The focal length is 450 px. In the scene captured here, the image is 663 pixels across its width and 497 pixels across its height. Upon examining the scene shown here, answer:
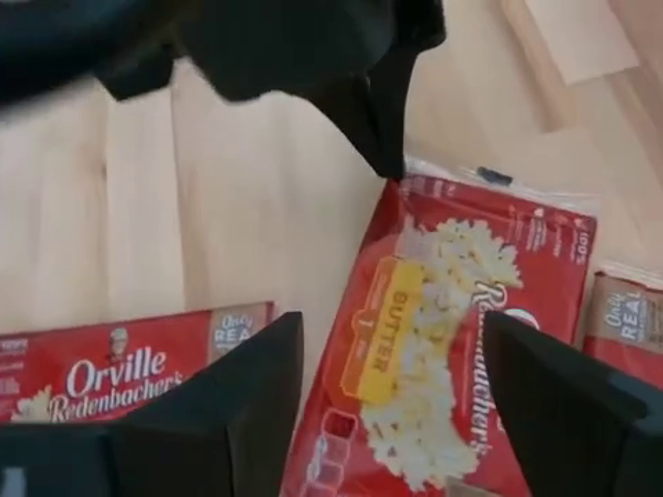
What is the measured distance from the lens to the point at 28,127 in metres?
0.313

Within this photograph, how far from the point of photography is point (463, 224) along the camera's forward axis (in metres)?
0.218

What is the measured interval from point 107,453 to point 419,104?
250 mm

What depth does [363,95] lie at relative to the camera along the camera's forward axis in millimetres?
182

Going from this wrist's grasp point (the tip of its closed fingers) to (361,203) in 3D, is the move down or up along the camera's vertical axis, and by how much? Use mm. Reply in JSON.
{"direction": "up", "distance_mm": 43}

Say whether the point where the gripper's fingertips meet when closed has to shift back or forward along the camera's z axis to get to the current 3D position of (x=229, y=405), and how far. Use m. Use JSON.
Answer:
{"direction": "back", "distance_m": 0.045}

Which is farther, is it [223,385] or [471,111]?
[471,111]

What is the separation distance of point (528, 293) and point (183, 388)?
17.2 centimetres

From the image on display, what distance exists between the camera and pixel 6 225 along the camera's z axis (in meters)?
0.286

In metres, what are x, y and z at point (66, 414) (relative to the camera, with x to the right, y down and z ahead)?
(-0.129, 0.081, 0.223)

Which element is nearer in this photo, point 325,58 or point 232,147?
point 325,58

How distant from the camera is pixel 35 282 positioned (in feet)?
0.877

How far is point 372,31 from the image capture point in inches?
4.01

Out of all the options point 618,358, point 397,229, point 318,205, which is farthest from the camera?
point 318,205

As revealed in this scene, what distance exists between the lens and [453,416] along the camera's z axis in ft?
0.621

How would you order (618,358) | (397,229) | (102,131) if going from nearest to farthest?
1. (618,358)
2. (397,229)
3. (102,131)

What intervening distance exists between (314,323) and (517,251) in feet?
0.342

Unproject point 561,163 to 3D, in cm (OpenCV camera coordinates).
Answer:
(11.9, -4.4, 22.6)

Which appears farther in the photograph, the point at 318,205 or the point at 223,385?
the point at 318,205

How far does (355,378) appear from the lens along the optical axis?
0.203 m

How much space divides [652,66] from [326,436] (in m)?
0.256

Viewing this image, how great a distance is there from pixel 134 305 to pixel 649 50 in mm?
316

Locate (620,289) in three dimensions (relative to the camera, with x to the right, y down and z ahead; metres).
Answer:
(0.129, 0.018, 0.193)

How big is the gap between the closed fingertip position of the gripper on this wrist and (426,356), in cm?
10.1

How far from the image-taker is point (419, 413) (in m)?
0.194

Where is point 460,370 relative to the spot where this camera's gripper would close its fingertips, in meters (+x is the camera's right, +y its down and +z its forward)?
(0.040, 0.035, 0.086)

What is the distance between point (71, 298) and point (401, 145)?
0.660 ft
